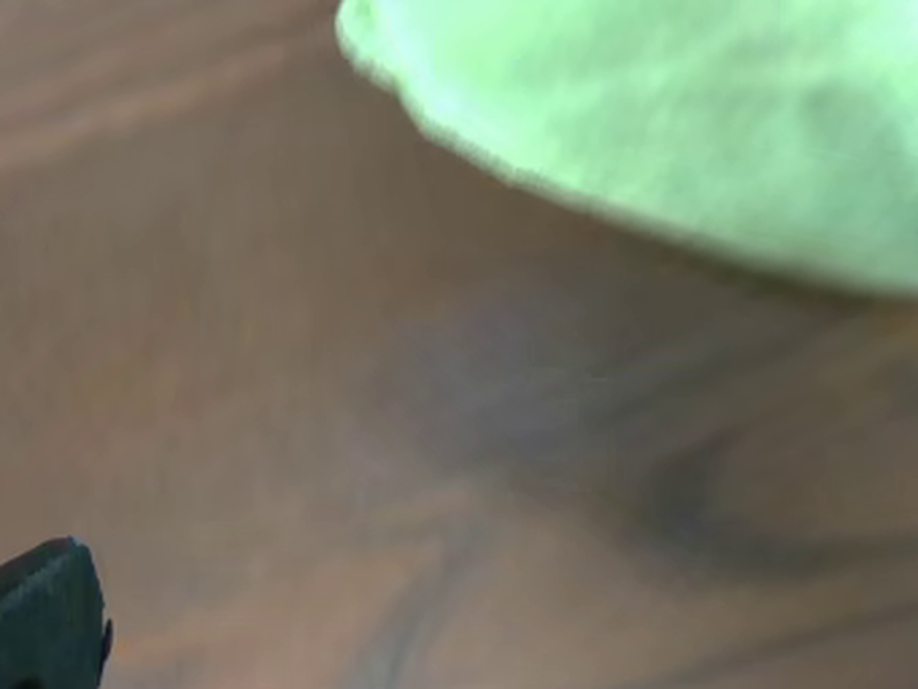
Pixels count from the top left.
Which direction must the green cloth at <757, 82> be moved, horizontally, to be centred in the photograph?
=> left
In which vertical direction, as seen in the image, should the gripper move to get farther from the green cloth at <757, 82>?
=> down
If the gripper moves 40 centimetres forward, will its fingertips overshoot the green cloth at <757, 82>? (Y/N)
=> Y.
